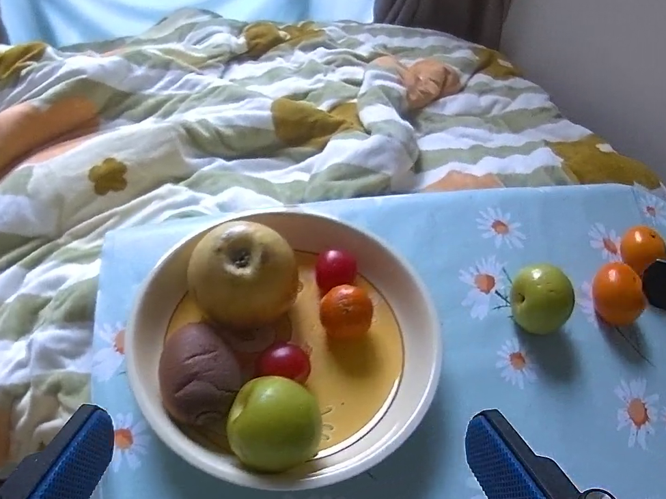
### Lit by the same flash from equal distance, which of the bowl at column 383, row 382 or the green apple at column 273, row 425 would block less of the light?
The green apple.

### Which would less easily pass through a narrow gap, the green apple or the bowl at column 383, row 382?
The bowl.

